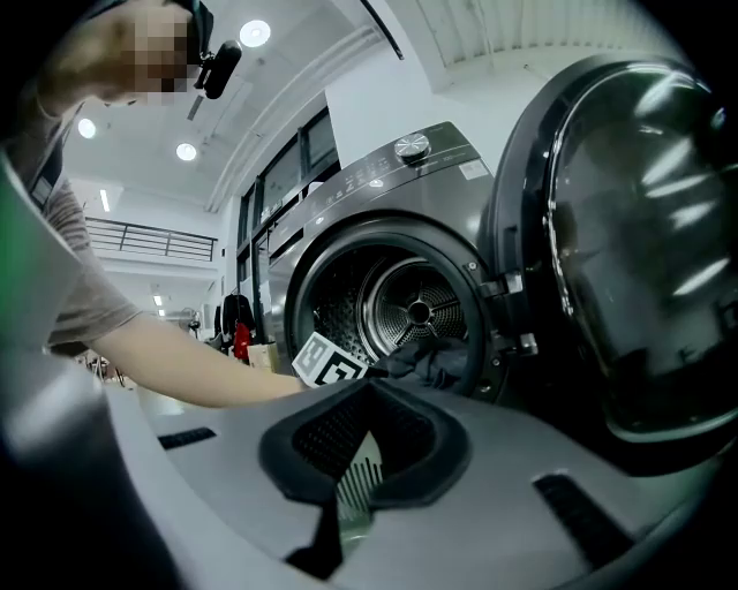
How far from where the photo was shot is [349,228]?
0.33 metres

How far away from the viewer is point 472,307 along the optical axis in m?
0.23

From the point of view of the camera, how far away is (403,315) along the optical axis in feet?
2.49

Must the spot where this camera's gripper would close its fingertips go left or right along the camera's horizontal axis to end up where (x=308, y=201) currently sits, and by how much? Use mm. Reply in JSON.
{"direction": "left", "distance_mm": 145}

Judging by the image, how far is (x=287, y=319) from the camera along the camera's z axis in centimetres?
41.9

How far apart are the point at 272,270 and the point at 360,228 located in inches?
12.12

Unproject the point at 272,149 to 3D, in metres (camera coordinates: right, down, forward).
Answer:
(-2.149, -3.208, 2.922)

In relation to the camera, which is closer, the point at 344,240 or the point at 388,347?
the point at 344,240

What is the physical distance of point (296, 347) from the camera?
16.32 inches

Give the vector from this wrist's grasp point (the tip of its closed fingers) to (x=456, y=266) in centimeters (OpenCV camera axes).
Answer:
(13.5, -9.1, 13.2)

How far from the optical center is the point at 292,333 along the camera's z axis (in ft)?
1.38

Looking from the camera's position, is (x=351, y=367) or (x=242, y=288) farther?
(x=242, y=288)

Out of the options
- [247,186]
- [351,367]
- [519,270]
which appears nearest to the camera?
[519,270]

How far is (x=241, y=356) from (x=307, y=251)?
2900mm

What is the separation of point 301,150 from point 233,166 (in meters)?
2.21

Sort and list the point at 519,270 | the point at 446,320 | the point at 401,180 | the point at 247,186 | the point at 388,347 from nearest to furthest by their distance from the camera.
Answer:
the point at 519,270 < the point at 401,180 < the point at 446,320 < the point at 388,347 < the point at 247,186

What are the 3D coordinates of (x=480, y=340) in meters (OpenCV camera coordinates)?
(0.159, 0.069, 0.219)

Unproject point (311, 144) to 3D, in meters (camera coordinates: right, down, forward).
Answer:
(-1.067, -2.773, 2.579)

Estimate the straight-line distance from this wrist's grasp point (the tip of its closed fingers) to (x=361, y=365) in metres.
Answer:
0.14

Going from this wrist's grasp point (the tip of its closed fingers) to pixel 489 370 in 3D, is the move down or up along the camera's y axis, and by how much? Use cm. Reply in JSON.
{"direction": "down", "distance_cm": 5.8}

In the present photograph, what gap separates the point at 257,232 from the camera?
2923 millimetres

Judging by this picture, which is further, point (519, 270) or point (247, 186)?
point (247, 186)

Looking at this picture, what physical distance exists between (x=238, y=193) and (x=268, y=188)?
1420 millimetres

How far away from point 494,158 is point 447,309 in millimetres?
552

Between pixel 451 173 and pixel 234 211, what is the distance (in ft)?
17.52

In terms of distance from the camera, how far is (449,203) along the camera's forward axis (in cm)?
23.5

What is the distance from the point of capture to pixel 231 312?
8.126 ft
